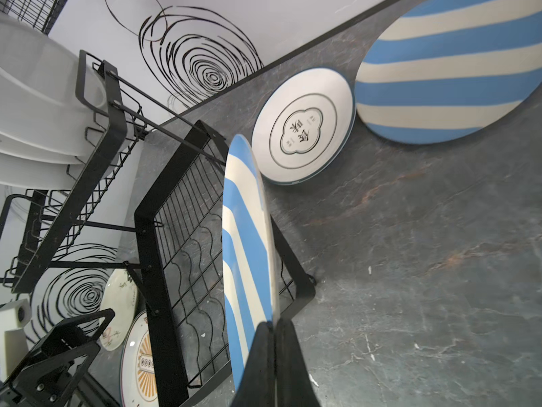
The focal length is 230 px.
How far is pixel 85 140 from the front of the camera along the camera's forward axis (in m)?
0.246

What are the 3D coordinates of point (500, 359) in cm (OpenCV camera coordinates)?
(20.7, 13.1, 20.2)

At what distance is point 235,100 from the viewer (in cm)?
55.0

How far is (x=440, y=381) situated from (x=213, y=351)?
314 millimetres

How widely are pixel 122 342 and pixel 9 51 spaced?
58.5cm

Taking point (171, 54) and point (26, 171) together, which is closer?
point (26, 171)

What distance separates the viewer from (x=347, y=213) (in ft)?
1.044

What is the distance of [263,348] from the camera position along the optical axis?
0.251ft

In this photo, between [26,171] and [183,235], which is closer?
[26,171]

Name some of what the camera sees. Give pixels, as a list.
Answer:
- blue-and-white striped plate [245, 246]

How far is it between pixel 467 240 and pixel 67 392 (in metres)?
0.512

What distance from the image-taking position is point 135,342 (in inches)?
20.33

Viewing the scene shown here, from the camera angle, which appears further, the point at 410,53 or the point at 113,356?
the point at 113,356

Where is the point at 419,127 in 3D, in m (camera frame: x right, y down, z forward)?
(0.187, -0.089, 0.282)

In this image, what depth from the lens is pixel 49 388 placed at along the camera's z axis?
293 mm

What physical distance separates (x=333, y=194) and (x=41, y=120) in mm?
340

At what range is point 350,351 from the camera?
27.5 centimetres

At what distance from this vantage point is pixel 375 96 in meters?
0.330
